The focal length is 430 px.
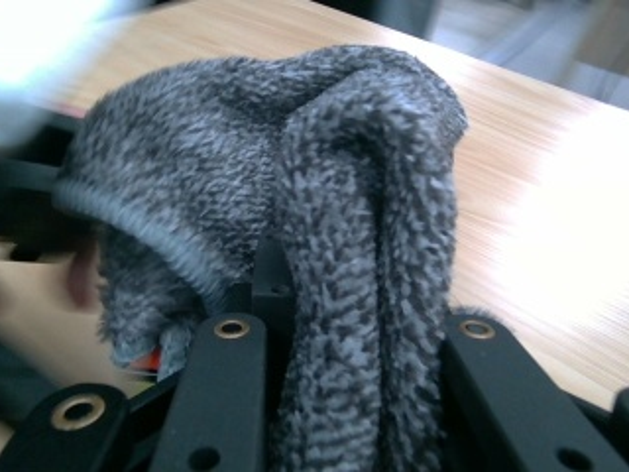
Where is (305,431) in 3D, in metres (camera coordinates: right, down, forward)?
(-0.001, 0.031, 0.068)

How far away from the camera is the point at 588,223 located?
0.306 m

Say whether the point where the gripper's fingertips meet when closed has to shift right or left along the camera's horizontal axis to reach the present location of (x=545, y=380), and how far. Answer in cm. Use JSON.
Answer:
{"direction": "right", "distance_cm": 2.9}

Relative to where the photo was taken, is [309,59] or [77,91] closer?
[309,59]

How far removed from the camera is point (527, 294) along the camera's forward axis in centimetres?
25.4

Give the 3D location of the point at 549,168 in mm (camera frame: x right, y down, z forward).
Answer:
(187, -54, 349)

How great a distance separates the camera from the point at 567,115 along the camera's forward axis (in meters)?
0.416

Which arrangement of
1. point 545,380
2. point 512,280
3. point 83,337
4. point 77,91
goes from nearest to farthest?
point 545,380
point 83,337
point 512,280
point 77,91

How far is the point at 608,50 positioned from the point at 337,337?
1.600 m

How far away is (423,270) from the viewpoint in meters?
0.073

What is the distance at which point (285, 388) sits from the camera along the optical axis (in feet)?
0.241

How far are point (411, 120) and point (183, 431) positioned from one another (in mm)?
58

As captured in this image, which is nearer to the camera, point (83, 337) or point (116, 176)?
point (116, 176)

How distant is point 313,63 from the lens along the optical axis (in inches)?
3.77

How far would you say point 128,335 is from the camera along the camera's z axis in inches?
4.22

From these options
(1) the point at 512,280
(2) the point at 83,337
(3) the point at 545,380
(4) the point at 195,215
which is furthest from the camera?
(1) the point at 512,280

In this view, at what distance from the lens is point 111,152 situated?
3.99 inches

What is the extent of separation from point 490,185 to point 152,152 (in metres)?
0.280

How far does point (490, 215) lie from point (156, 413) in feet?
0.911

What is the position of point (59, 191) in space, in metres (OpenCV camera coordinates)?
(-0.064, -0.011, 0.104)

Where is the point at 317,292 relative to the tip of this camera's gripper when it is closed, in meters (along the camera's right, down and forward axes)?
(-0.003, 0.003, -0.040)

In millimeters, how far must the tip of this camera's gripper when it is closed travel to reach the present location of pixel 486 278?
177

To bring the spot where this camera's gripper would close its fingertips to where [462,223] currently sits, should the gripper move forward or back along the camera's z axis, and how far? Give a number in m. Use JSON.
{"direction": "forward", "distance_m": 0.178}

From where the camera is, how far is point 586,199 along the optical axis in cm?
32.5

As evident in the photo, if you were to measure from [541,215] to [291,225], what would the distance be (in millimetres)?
282

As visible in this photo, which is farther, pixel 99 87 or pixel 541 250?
pixel 99 87

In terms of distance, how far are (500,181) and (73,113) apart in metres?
0.339
